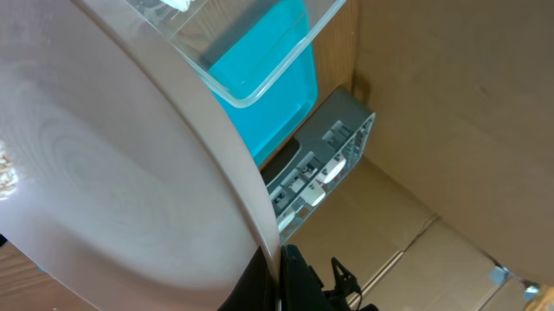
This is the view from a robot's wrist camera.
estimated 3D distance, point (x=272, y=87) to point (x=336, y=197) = 88 centimetres
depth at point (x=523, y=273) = 90 centimetres
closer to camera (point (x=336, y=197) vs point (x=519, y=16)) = Point (x=519, y=16)
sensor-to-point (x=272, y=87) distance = 41 centimetres
